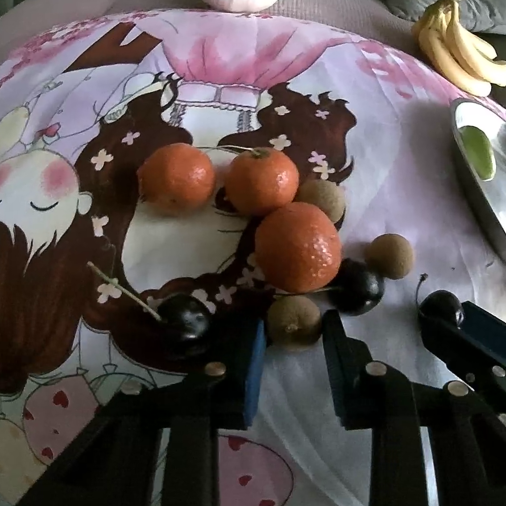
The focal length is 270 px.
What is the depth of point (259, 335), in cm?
10.3
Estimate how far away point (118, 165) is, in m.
0.131
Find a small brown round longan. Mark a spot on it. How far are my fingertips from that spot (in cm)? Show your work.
Where the fingertips would meet: pixel (291, 319), depth ≈ 13.1 cm
Small brown round longan: pixel (293, 322), depth ≈ 11.3 cm
Forward = object depth − fingertip depth = 11.3 − 13.1 = -1.8 cm
Right of the fingertips ≈ 0.1 cm
Down from the fingertips ≈ -0.3 cm
Total distance = √(forward² + right² + down²) = √((-1.8)² + 0.1² + (-0.3)²) = 1.8 cm
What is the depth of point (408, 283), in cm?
15.3
